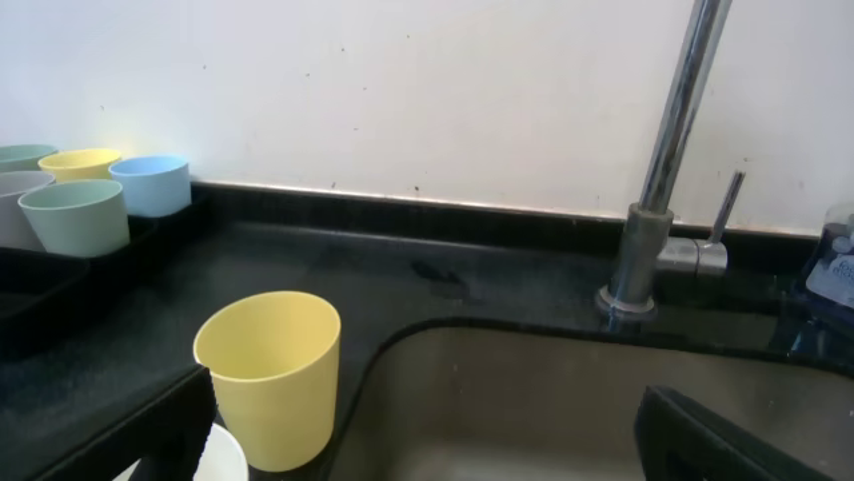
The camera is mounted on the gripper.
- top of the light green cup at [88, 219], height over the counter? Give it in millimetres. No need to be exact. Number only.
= 88
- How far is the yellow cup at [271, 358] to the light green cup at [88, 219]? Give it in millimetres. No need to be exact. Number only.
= 244
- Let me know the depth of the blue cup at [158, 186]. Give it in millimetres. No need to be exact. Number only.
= 462
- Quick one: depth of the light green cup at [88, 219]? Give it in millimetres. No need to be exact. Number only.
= 382
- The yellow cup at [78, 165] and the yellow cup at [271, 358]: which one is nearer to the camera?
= yellow cup at [271, 358]
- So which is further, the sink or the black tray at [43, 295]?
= sink
